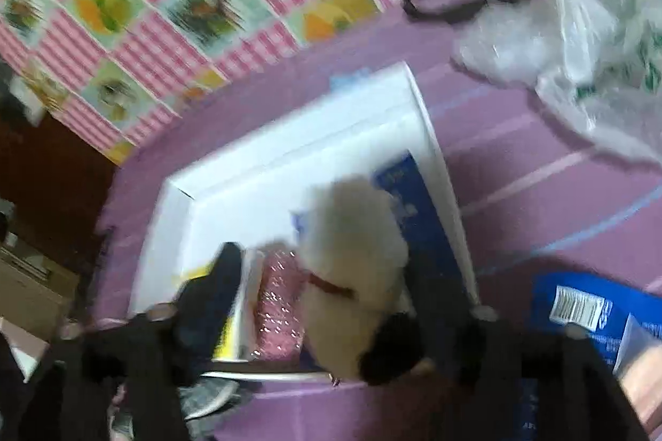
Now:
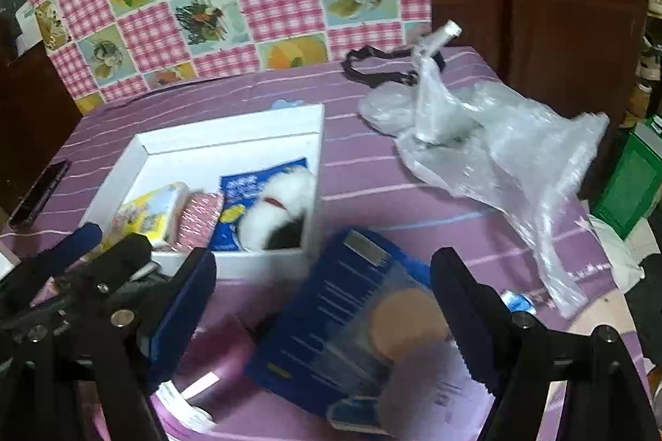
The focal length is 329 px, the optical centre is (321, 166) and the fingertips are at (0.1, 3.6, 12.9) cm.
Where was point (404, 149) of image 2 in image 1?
[556, 101]
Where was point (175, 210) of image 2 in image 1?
[247, 297]
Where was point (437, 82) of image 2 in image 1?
out of view
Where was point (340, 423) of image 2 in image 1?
out of view
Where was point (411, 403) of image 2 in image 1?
out of view
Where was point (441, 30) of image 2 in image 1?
out of view
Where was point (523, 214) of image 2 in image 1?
out of view
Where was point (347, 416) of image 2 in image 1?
out of view
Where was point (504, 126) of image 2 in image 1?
out of view
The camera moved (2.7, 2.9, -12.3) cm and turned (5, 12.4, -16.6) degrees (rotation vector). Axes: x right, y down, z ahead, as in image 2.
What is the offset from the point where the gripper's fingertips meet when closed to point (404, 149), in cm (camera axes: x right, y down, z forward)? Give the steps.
Match in image 1: (556, 101)
Lens distortion: too large to triangulate
Estimated depth ≈ 30.2 cm
Right of the camera ≈ 7.8 cm
Down from the camera ≈ -1.7 cm
Offset = (right, down, depth) - fingertips = (7.8, -1.7, 30.2) - (0.1, 3.6, 12.9) = (7.7, -5.3, 17.3) cm
Between the fingers? no
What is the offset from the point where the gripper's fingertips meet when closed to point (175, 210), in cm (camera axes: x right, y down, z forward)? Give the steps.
Match in image 1: (247, 297)
Lens distortion: small
Corrected for the turn = (247, 297) rotated by (-5, -12.4, 16.6) degrees = (118, 304)
Disparity in y = 304 - 210 = 94 px
Pixels from centre = 304 - 166 = 138 px
Depth = (focal length · move down - pixels from centre · move ahead) / disparity = (329 · 2.9 - 138 · (-12.3)) / 94 = (954.1 - (-1697.4)) / 94 = 2651.5 / 94 = 28.2 cm
Right of the camera ≈ -13.5 cm
Down from the camera ≈ 4.0 cm
Offset = (right, down, depth) - fingertips = (-13.5, 4.0, 28.2) - (0.1, 3.6, 12.9) = (-13.6, 0.4, 15.3) cm
Between the fingers? no
